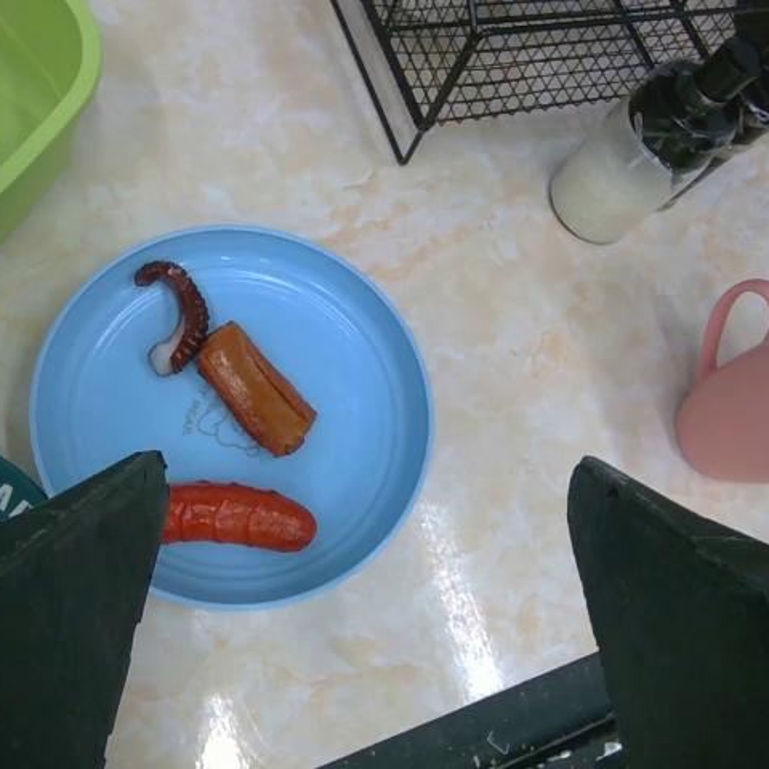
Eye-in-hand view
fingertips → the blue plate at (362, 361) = 24.4 cm.
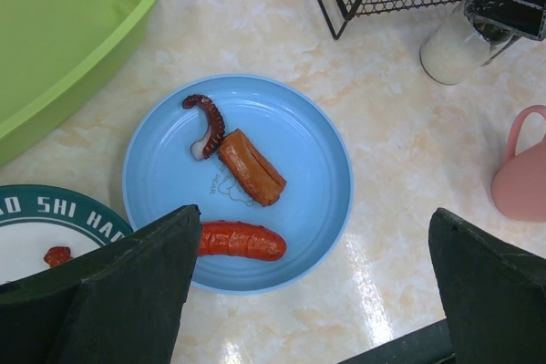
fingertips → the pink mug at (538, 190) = 30.4 cm.
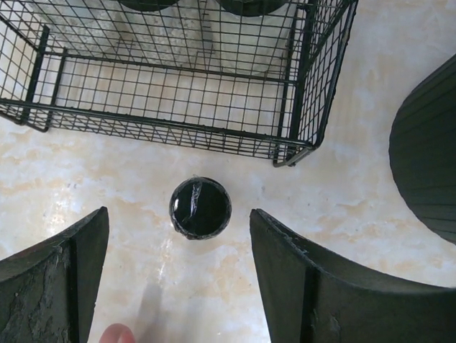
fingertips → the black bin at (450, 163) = 19.6 cm.
